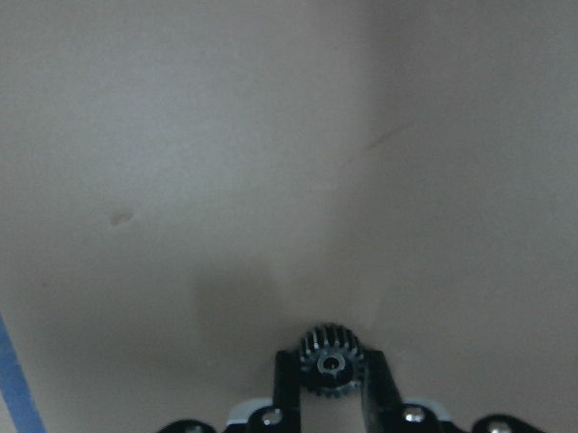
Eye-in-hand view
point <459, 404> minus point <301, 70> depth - 3.5 centimetres
